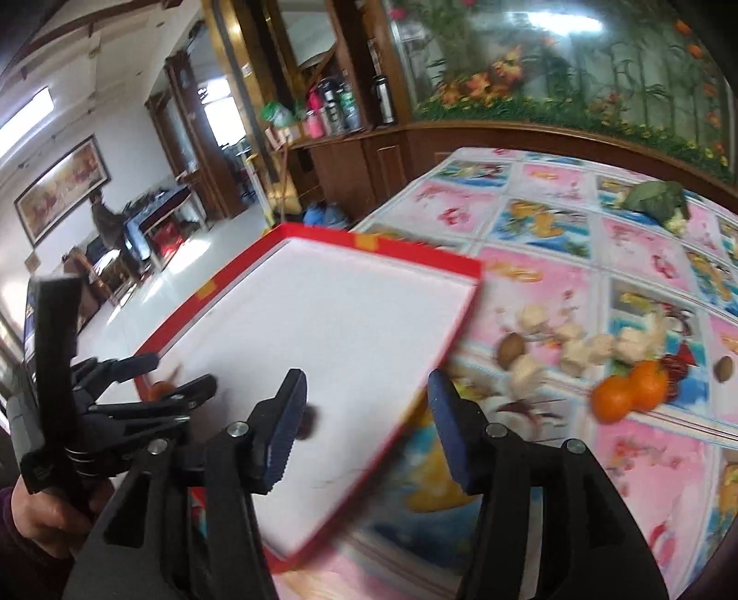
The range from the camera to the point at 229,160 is 315.6 centimeters.
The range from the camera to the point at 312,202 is 211.5 centimeters.
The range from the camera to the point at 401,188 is 147.6 centimeters.
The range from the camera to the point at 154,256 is 272.2 centimeters.
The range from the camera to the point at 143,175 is 317.6 centimeters.
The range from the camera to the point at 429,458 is 14.9 centimeters.
